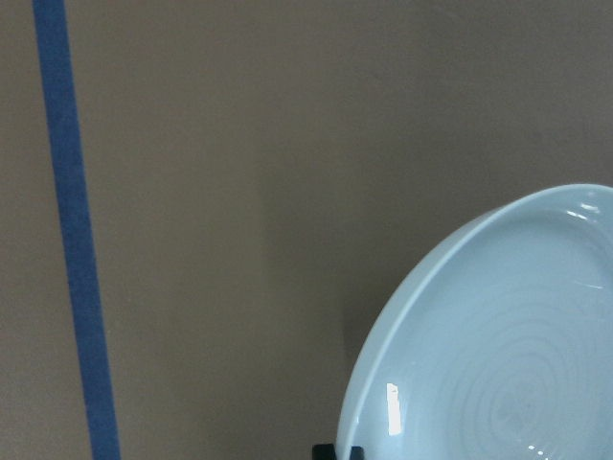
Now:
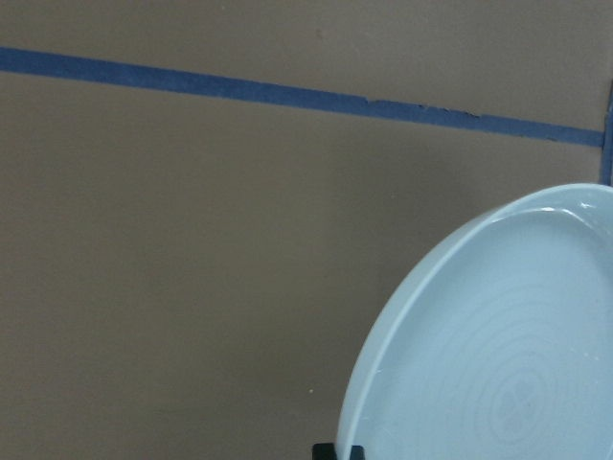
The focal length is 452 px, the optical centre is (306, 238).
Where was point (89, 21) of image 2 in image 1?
out of view
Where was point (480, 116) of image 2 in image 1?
out of view
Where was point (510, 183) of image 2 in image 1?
out of view
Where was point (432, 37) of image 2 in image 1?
out of view
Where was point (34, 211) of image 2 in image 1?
[293, 95]
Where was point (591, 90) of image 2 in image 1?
out of view
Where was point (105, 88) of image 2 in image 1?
out of view
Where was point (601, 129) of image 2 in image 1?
out of view
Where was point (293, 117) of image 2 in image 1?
out of view
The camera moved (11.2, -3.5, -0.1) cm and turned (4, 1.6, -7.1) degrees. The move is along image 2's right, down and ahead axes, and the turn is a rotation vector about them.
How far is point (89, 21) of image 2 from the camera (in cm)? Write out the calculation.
In image 1: out of view, so can't triangulate
Estimated depth ~ 19.5 cm
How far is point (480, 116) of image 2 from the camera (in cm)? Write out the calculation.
In image 1: out of view, so can't triangulate
Estimated depth ~ 25.4 cm
